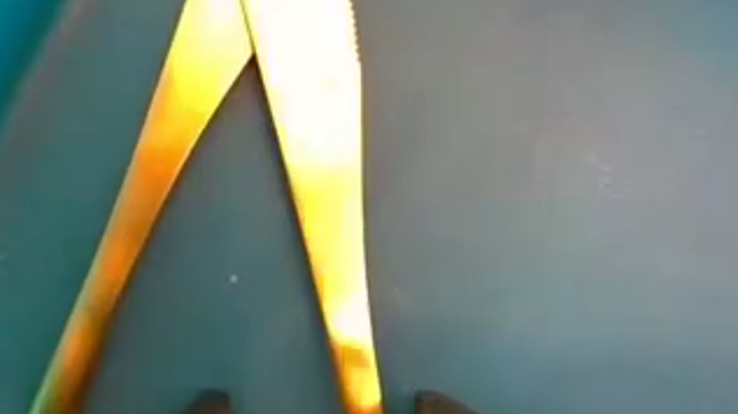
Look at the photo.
distance the spot at pixel column 362, row 166 to the spot at pixel column 175, row 405 (inches): 1.7
the spot at pixel column 282, row 343 depth (from camera) (inches): 4.1
the spot at pixel column 61, row 236 depth (inches): 3.9
camera-to-spot at pixel column 313, row 215 distance (inches): 4.0
estimated 3D distance, the spot at pixel column 313, row 215 to the spot at pixel column 410, row 163 (inches): 0.6
real distance the spot at pixel column 66, row 38 to the spot at pixel column 282, row 343 (inches): 2.0
